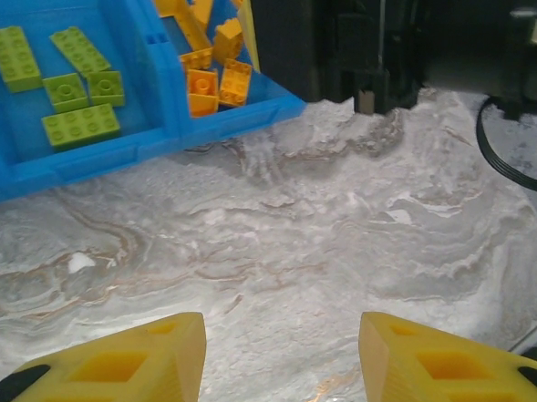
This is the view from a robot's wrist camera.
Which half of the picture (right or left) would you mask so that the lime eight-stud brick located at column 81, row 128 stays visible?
right
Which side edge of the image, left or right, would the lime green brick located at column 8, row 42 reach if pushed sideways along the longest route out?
right
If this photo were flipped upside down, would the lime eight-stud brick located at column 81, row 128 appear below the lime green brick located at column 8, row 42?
no
